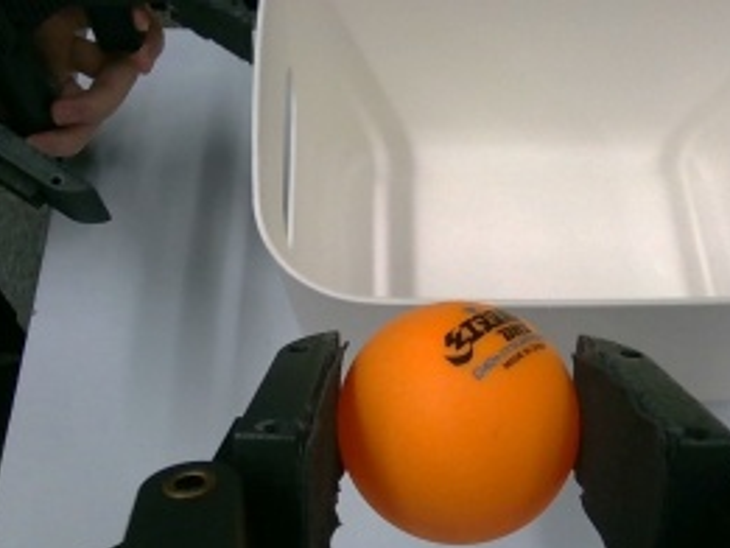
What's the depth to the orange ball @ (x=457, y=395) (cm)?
roughly 7.4 cm

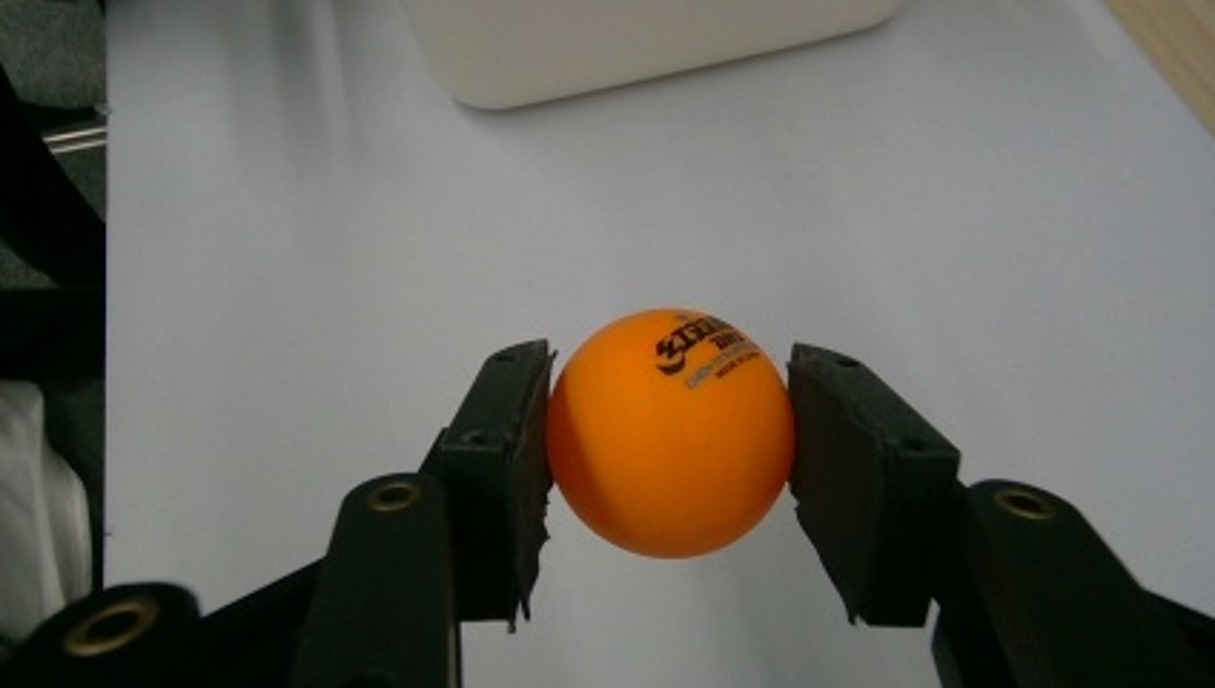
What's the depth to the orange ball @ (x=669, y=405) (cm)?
roughly 7.4 cm

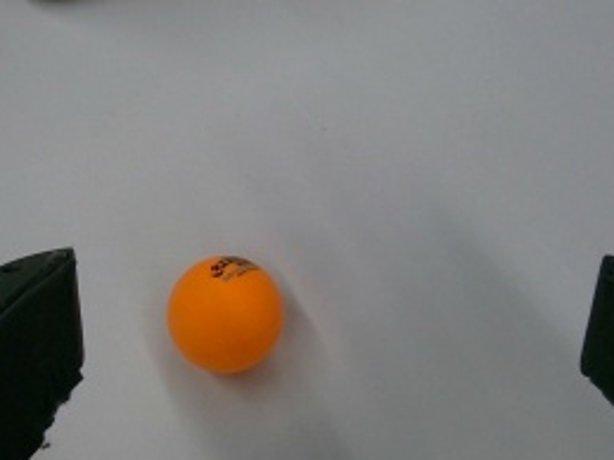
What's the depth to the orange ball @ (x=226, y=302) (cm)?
roughly 16.3 cm

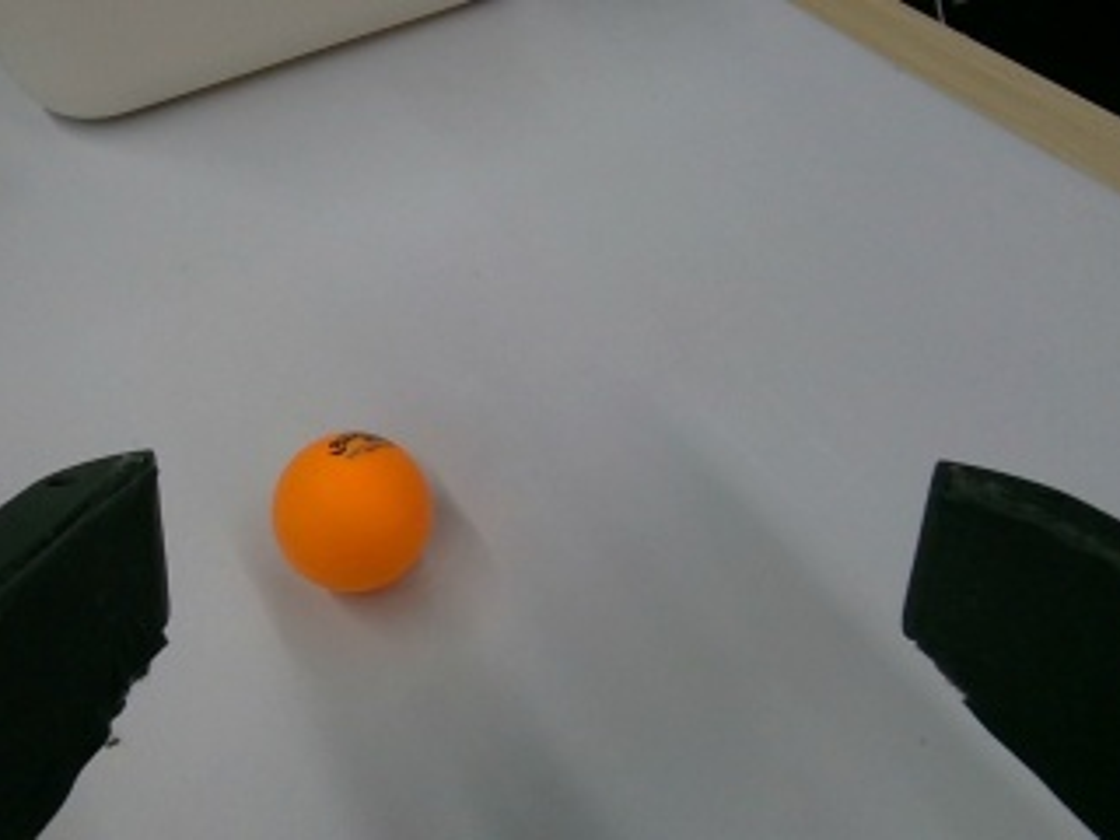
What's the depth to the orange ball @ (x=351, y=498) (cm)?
roughly 17.7 cm

